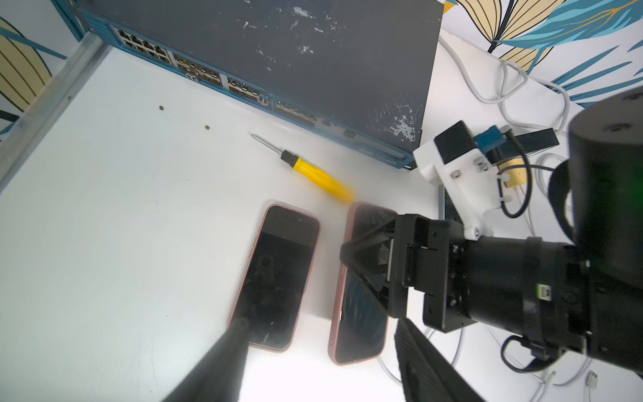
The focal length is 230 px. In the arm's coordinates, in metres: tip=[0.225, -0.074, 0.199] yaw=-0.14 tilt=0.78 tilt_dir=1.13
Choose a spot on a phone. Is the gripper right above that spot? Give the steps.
Phone: at (273, 286)
Where the gripper would land: (276, 288)
Offset right in the picture ≈ -0.003 m
Offset up in the picture ≈ 0.003 m
Picture right, in the arm's axes = (cos(yaw), sin(yaw)) = (cos(-0.14), sin(-0.14)) = (0.990, -0.140)
Picture up, in the arm's axes = (-sin(yaw), cos(yaw)) = (0.140, 0.990)
Move = offset right × picture right + offset up × picture up = -0.003 × (0.990, -0.140) + 0.003 × (0.140, 0.990) = (-0.003, 0.003) m
Goal = tip + move = (0.225, -0.074) + (-0.003, 0.003) = (0.222, -0.071) m
Length of the move = √((-0.003)² + 0.003²) = 0.004 m
Lined up (within 0.02 m)? 0.004 < 0.02, so yes
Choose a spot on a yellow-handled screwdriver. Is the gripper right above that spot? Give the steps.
Yellow-handled screwdriver: at (318, 176)
Where the gripper would land: (276, 288)
Offset right in the picture ≈ 0.049 m
Offset up in the picture ≈ 0.132 m
Picture right, in the arm's axes = (cos(yaw), sin(yaw)) = (cos(-0.14), sin(-0.14)) = (0.990, -0.140)
Picture up, in the arm's axes = (-sin(yaw), cos(yaw)) = (0.140, 0.990)
Move = offset right × picture right + offset up × picture up = 0.049 × (0.990, -0.140) + 0.132 × (0.140, 0.990) = (0.067, 0.124) m
Goal = tip + move = (0.225, -0.074) + (0.067, 0.124) = (0.292, 0.050) m
Length of the move = √(0.067² + 0.124²) = 0.141 m
Lined up (within 0.02 m)? 0.141 ≥ 0.02, so no
